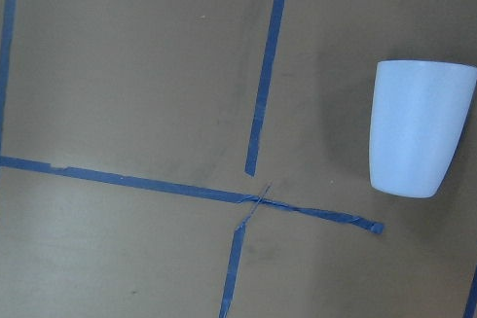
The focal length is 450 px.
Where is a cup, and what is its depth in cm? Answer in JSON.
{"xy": [421, 97], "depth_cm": 35.9}
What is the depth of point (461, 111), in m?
0.365
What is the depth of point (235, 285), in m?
0.456
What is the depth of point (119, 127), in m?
0.436
